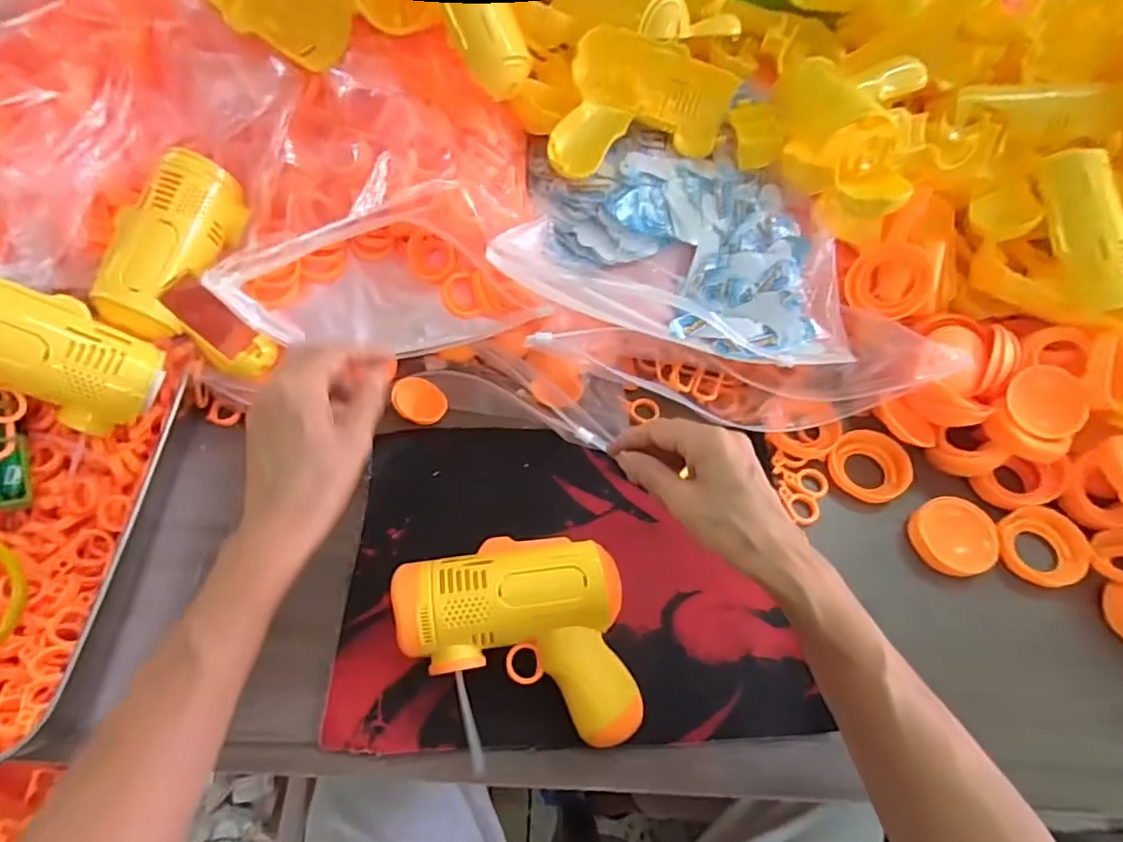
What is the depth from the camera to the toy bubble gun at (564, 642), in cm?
36.5
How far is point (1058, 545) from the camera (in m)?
0.430
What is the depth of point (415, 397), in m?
0.475
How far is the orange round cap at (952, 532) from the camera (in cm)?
43.6
